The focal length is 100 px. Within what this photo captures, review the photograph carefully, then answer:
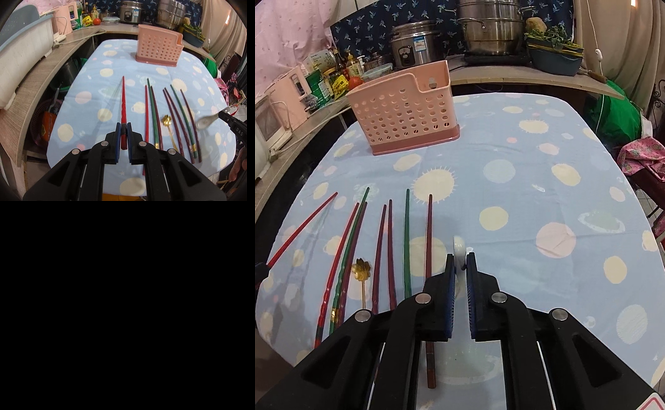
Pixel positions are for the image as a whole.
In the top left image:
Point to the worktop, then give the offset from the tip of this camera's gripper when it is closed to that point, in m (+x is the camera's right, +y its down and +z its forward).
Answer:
(86, 96), offset (-0.103, -0.046, 0.119)

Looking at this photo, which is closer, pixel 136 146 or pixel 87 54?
pixel 136 146

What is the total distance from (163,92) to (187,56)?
418 mm

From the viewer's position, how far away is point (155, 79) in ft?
0.97

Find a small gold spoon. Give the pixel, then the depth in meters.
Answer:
[167,120], 0.209 meters

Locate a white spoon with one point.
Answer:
(205, 122)

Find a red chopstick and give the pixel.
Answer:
(123, 107)

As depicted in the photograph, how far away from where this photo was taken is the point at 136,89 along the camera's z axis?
0.883 feet

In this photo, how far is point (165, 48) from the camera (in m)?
0.29

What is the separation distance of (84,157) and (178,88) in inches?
12.53

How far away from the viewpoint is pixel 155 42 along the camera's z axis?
277 millimetres

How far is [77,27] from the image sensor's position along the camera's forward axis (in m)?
0.53

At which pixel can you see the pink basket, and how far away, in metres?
(159, 46), 0.288 metres

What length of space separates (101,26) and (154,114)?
0.82 meters

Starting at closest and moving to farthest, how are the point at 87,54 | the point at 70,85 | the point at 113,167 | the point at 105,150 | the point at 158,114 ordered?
the point at 105,150 < the point at 113,167 < the point at 158,114 < the point at 70,85 < the point at 87,54

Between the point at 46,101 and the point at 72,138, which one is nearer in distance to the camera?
the point at 72,138

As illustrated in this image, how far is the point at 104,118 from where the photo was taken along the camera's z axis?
21.5cm

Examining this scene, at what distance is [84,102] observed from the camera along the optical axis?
0.775ft

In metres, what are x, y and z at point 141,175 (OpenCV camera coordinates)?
(0.037, 0.152, 0.145)

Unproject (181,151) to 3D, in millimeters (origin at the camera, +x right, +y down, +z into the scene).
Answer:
(133, 120, 167)

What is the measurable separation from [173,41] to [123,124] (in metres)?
0.33

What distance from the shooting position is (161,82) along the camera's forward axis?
0.29 m
